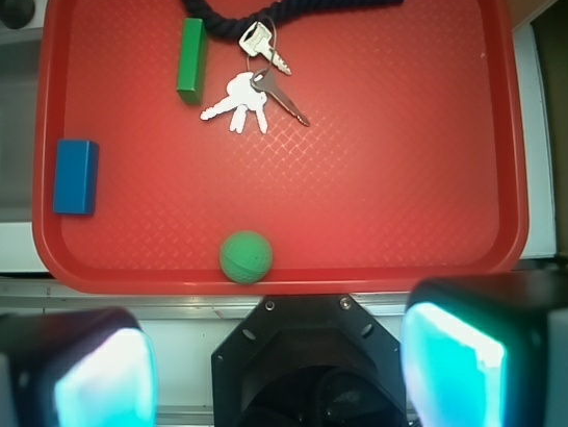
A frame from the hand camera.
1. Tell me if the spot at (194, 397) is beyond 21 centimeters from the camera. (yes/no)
Yes.
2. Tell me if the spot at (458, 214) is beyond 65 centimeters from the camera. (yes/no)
No.
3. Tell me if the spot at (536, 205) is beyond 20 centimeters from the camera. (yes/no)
Yes.
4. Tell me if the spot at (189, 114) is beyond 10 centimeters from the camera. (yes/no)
Yes.
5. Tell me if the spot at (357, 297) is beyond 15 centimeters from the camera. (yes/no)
Yes.
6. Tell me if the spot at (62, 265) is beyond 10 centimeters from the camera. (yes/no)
Yes.
